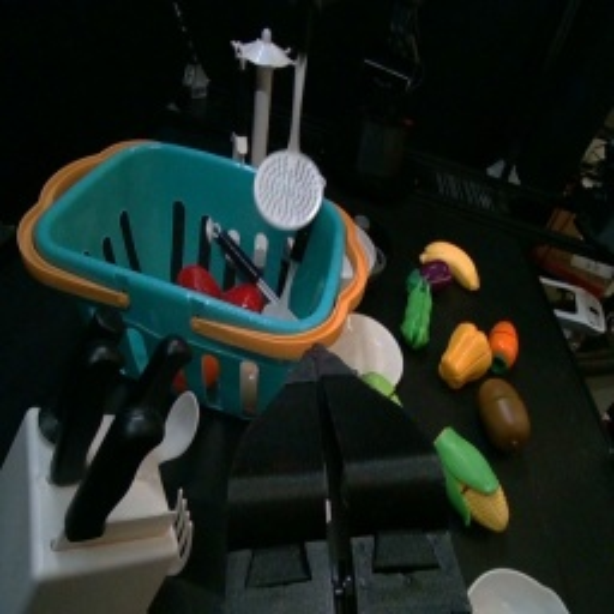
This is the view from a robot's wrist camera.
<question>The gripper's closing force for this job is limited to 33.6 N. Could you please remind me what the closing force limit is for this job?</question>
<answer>The gripper's closing force is limited to 33.6 N.</answer>
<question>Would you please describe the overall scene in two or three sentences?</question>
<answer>A dark tabletop holds a teal basket with orange handles, with some red items and utensils inside it. Toy fruit and vegetables, including a banana and an ear of corn, are scattered to the right, and a white block holding black-handled utensils stands at the lower left. A black gripper reaches into the view from the bottom.</answer>
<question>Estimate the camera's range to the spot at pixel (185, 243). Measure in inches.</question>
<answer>Approximately 18.9 in.</answer>
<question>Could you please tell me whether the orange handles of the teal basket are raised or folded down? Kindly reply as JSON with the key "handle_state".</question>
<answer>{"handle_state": "folded down"}</answer>
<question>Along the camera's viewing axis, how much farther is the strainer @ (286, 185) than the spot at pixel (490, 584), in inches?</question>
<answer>About 4.1 in further away.</answer>
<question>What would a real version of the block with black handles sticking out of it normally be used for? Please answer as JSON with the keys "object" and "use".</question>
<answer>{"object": "knife block", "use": "storing kitchen knives and utensils"}</answer>
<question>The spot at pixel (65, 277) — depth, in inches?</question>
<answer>Somewhere near 12.4 in.</answer>
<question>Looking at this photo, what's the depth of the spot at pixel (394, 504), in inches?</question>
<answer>I'd estimate 2.5 in.</answer>
